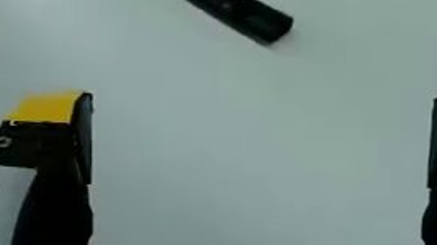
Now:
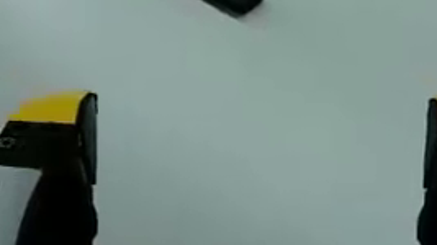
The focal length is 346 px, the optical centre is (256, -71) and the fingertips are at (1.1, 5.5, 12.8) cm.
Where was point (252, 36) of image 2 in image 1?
[280, 63]
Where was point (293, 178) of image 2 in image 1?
[314, 200]
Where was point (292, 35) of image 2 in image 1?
[318, 60]
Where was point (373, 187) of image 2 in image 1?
[390, 205]
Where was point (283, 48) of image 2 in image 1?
[310, 74]
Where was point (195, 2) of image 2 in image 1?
[222, 28]
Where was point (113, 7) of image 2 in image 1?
[140, 31]
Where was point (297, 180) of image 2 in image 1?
[317, 202]
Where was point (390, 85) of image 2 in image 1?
[410, 107]
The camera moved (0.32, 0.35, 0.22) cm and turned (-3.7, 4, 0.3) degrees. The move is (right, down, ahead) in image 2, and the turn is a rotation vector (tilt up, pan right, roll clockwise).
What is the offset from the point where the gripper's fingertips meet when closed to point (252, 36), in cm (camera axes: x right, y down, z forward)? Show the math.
Same point in image 1: (280, 63)
Lens distortion: small
Corrected for the turn = (280, 63) rotated by (3.7, -4, -0.3) degrees = (256, 38)
Disparity in x = 256 - 252 = 4 px, too small to triangulate
Depth ≈ 27.3 cm
Right of the camera ≈ -0.3 cm
Down from the camera ≈ 8.8 cm
Offset = (right, down, depth) - fingertips = (-0.3, 8.8, 27.3) - (1.1, 5.5, 12.8) = (-1.4, 3.3, 14.5) cm
Would the fingertips close on that exact spot? no
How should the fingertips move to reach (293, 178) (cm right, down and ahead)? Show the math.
Same point in image 1: (314, 200)
Lens distortion: too large to triangulate
Depth ≈ 16.2 cm
Right of the camera ≈ 2.1 cm
Down from the camera ≈ 14.5 cm
Offset = (right, down, depth) - fingertips = (2.1, 14.5, 16.2) - (1.1, 5.5, 12.8) = (1.0, 9.0, 3.4) cm
Would the fingertips close on that exact spot? no
